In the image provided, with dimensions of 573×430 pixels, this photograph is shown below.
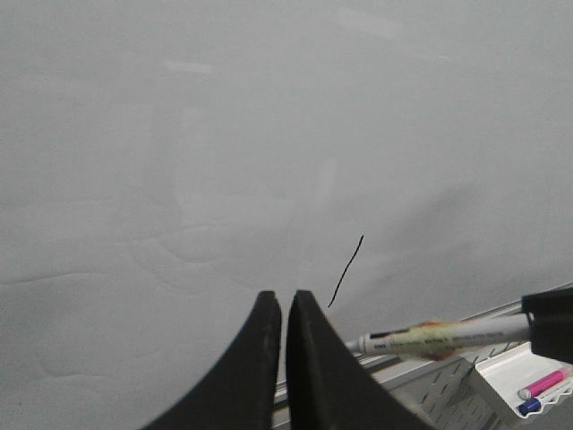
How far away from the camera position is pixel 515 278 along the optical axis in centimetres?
48.9

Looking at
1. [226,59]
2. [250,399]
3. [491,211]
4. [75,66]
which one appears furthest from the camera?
[491,211]

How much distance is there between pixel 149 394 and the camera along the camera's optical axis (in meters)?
0.264

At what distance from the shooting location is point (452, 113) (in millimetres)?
287

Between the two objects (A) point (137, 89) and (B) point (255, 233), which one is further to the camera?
(B) point (255, 233)

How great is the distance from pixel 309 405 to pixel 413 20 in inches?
8.59

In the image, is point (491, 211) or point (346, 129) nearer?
point (346, 129)

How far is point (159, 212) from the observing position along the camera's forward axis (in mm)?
217

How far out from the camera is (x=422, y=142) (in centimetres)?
28.6

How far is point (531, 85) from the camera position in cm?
32.1

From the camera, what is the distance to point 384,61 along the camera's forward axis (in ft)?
0.771

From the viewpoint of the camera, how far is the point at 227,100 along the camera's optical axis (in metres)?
0.203

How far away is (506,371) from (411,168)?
0.487m

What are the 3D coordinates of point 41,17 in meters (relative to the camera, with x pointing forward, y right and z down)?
(0.153, -0.084, -0.062)

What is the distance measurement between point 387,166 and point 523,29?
125mm

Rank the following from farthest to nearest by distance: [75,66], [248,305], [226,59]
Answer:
[248,305] > [226,59] > [75,66]

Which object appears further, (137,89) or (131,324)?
(131,324)

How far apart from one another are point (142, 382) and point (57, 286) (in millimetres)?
86

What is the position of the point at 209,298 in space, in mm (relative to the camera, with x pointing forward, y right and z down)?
(258, -46, 59)

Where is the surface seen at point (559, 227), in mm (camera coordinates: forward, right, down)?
(487, 297, 33)

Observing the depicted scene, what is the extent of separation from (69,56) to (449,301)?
38.2cm

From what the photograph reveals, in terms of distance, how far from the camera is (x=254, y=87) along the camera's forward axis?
20.5 cm

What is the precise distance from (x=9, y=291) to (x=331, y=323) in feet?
0.702
